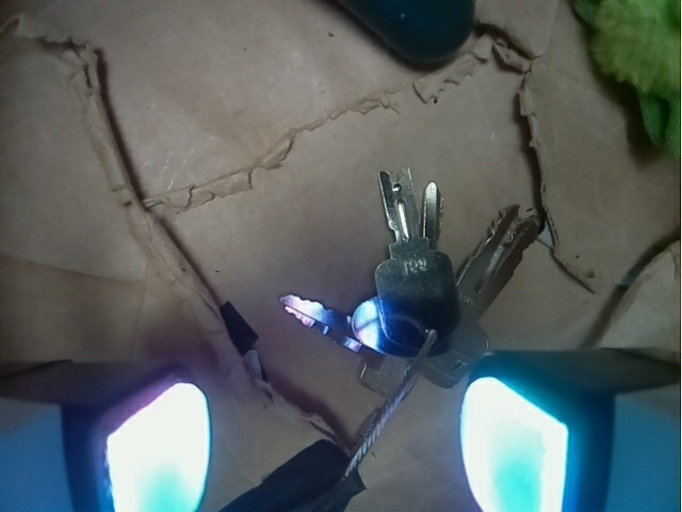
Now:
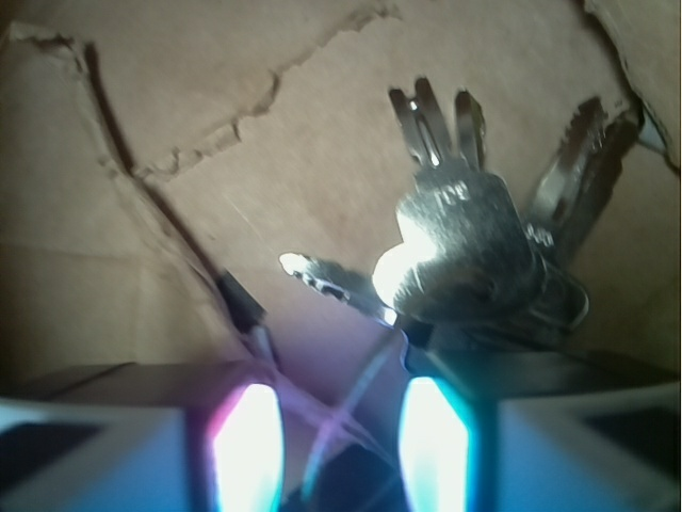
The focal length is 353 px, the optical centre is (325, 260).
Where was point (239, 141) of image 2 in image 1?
[250, 188]
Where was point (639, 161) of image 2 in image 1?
[534, 251]
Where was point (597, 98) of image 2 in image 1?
[517, 206]
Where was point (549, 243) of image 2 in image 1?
[470, 304]
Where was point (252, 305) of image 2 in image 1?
[247, 331]
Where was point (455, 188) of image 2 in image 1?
[418, 261]
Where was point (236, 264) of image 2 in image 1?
[236, 295]
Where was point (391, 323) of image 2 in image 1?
[356, 351]
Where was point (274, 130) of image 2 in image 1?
[283, 185]
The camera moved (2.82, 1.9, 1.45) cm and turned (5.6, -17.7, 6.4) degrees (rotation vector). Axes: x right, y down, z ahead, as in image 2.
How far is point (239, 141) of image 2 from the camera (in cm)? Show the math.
Same point in image 1: (250, 188)
Lens distortion: small
With the camera's turn undone = (250, 188) rotated by (-5.6, 17.7, -6.4) degrees = (355, 227)
Shift in x = 355 - 239 = 116 px
Pixels from centre = 355 - 325 = 30 px
Depth = (focal length × move right - pixels from centre × move ahead) / shift = (353 × 2.82 - 30 × 1.45) / 116 = (995.46 - 43.5) / 116 = 951.96 / 116 = 8.2 cm
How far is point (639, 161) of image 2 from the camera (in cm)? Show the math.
Same point in image 1: (534, 251)
Lens distortion: too large to triangulate
Estimated depth ≈ 7.0 cm
